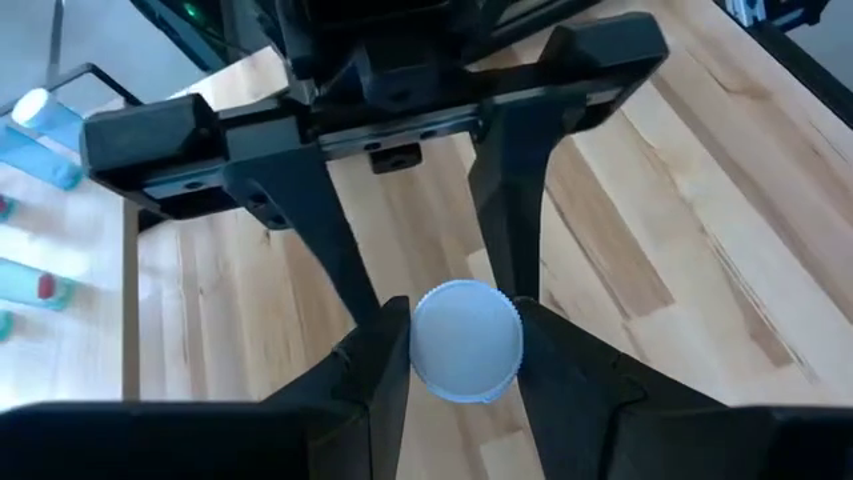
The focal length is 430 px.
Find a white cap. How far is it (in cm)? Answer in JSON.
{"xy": [465, 340], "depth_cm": 9.5}
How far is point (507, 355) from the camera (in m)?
0.094
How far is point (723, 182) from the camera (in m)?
0.341
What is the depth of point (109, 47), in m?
2.276
